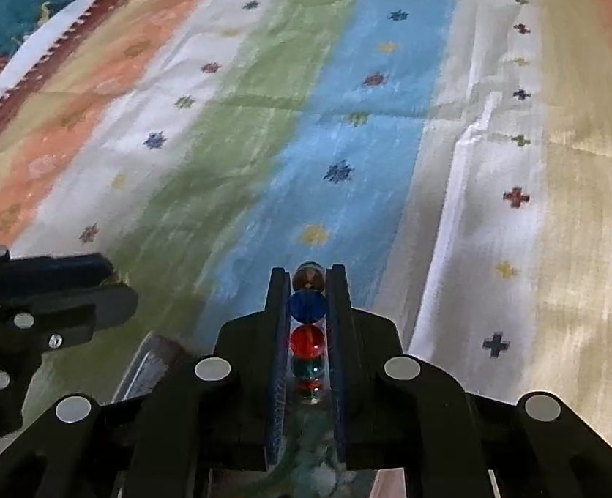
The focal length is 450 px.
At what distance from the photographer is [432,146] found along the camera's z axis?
1.149 ft

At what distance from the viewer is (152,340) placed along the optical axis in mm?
240

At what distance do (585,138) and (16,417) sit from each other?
407mm

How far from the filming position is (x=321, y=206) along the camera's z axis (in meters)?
0.347

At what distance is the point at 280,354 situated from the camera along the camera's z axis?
3.59 inches

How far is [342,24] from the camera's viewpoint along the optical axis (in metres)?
0.463

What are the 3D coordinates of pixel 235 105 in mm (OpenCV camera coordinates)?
(-71, -140, 426)

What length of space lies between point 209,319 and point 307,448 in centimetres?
11.4

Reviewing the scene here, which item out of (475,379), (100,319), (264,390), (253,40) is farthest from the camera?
(253,40)

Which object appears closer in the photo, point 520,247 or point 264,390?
point 264,390

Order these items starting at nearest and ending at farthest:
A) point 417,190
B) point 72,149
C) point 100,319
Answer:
point 100,319 < point 417,190 < point 72,149

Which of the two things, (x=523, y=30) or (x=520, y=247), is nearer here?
(x=520, y=247)

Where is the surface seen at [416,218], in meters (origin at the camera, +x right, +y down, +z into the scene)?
(0.081, -0.021, 0.321)

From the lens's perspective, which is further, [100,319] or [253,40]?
[253,40]

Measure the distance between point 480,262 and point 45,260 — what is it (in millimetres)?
260

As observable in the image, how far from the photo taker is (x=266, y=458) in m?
0.073

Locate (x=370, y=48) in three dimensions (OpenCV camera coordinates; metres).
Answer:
(0.068, -0.206, 0.432)

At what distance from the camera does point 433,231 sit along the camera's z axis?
1.025 feet

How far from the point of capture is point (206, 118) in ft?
1.393

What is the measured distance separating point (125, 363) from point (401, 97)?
1.055 ft

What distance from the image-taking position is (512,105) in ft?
1.162

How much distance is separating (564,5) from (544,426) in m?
0.546

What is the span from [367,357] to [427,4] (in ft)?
1.611
